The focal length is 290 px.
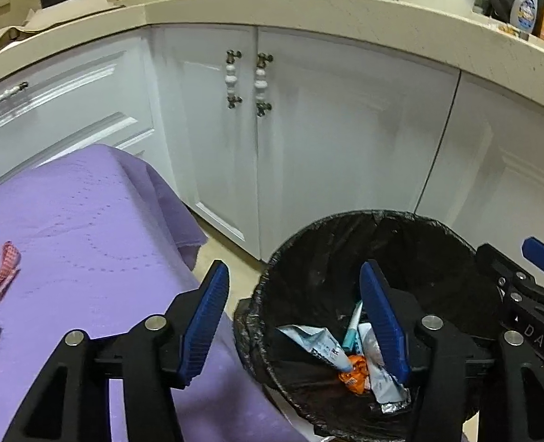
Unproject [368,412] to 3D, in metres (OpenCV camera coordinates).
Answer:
(0.112, 0.241, 0.290)

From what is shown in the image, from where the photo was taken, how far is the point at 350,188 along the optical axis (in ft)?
1.620

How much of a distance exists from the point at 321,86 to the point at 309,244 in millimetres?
252

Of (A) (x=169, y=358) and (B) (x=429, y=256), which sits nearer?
(A) (x=169, y=358)

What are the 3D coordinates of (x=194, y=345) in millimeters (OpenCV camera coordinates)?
(-23, 37, 78)

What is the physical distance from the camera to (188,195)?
97.0 centimetres

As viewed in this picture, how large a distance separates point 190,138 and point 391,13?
24.58 inches

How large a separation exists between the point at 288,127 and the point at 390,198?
222 millimetres

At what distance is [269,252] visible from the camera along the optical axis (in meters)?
0.816

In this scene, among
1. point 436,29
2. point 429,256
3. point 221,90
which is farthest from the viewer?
point 221,90

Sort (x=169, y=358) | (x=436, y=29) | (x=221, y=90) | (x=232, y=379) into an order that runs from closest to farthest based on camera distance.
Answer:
(x=169, y=358) → (x=232, y=379) → (x=436, y=29) → (x=221, y=90)

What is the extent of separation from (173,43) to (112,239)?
1.926 ft

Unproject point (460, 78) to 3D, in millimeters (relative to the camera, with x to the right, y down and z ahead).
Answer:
(232, -174, 272)

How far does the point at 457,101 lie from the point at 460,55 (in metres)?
0.071

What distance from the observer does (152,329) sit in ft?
0.253

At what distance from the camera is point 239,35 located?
0.451 metres

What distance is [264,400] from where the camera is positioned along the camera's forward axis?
0.142 meters

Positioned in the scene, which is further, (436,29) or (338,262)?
(338,262)

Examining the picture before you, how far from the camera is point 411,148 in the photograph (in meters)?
0.376

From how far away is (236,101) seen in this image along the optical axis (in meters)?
0.533

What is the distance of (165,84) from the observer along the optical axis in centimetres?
70.4

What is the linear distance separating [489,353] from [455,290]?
0.990ft

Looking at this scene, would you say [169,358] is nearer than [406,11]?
Yes
